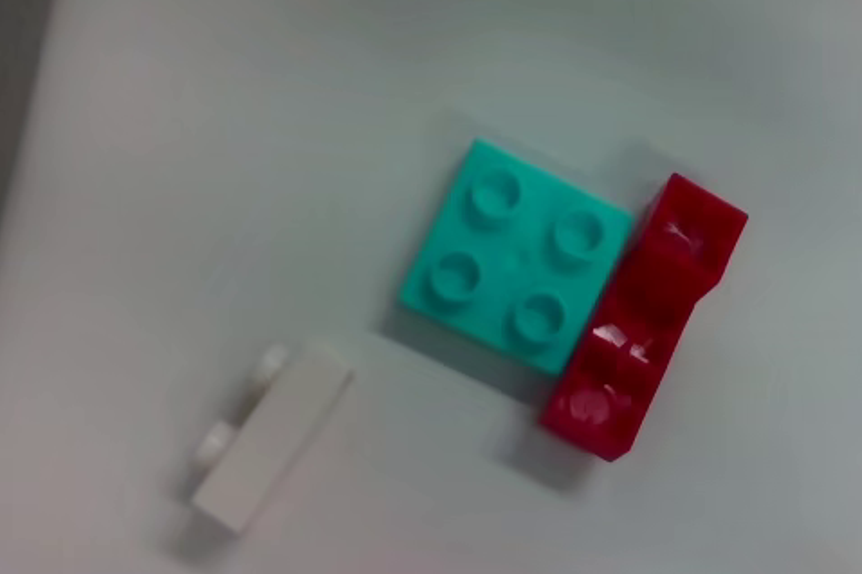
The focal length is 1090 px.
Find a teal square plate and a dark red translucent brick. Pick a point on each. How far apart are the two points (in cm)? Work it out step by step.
Teal square plate: pixel (514, 255), depth ≈ 18.7 cm
Dark red translucent brick: pixel (641, 316), depth ≈ 19.0 cm
Gap across the image ≈ 2.4 cm
Depth gap = 19.0 - 18.7 = 0.3 cm
Distance = √(gap across the image² + depth gap²) = √(2.4² + 0.3²) = 2.4 cm
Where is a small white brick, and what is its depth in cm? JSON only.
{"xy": [271, 435], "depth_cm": 17.7}
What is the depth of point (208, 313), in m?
0.191
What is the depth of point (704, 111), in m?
0.203
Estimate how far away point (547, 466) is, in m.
0.194
